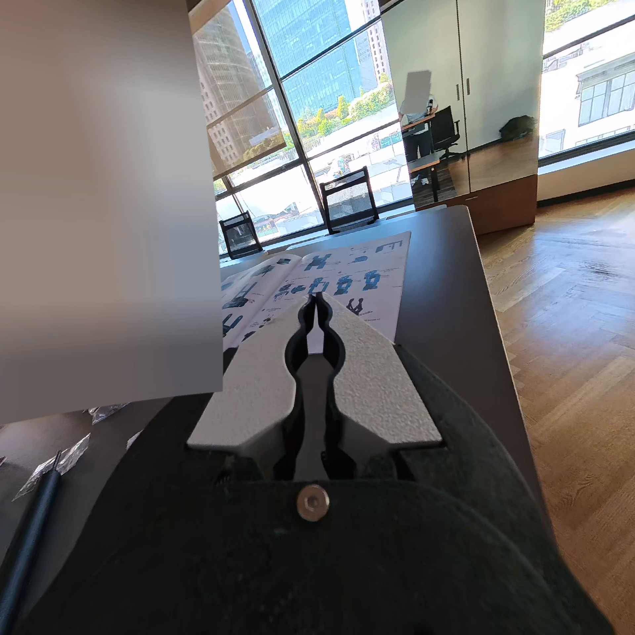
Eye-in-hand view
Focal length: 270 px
Prompt: Tell me the distance from the viewpoint to the open instruction booklet at 360,271. Reply in plain English.
Response: Close to 0.38 m.

Prompt: Guess how far the spot at 607,457 is from the lens. Reply in plain English.
Response: The depth is 0.93 m.

Prompt: What's the depth of the spot at 319,82 in this frame? Reply in plain English.
Response: Approximately 2.80 m.

Prompt: Can you tell how far the spot at 228,103 is from the camera? Reply in plain English.
Response: Roughly 3.17 m from the viewpoint.

Prompt: At what distance from the camera does the spot at 528,57 appear? Reply in plain English.
Response: Estimated at 1.87 m.

Prompt: So how far away from us is the spot at 256,38 in this picture? Reply in plain English.
Response: It's roughly 2.72 m from the lens.

